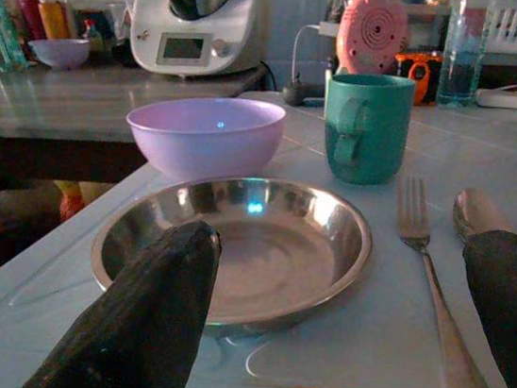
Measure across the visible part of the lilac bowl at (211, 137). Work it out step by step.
True size: about 12.5 cm
Edge pixels: (137, 144), (283, 131)
Size in the image = sqrt((283 - 137)^2 + (144 - 131)^2) = 147 px
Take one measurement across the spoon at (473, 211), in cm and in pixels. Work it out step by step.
True size: about 3.5 cm
Edge pixels: (454, 215), (497, 208)
Size in the image = sqrt((497 - 454)^2 + (215 - 208)^2) = 44 px
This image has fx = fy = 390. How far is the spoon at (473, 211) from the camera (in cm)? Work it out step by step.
Distance from the camera = focal length * true size / size in the image = 390 * 3.5 / 44 = 31.0 cm
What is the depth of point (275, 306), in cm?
21.5
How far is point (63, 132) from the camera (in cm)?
54.0
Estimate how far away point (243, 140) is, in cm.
30.5
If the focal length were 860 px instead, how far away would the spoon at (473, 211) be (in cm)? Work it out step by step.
Distance from the camera = focal length * true size / size in the image = 860 * 3.5 / 44 = 68.4 cm
